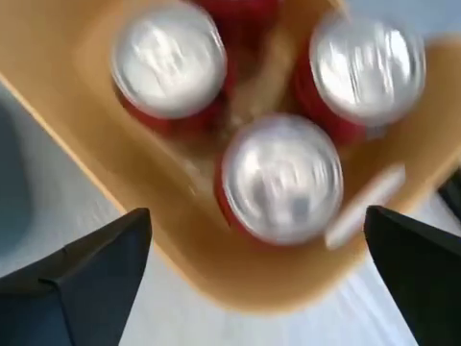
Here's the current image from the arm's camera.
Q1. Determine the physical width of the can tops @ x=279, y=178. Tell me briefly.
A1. Around 6.2 cm, I'd say.

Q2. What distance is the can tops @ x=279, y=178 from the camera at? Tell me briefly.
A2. I'd estimate 15.2 cm.

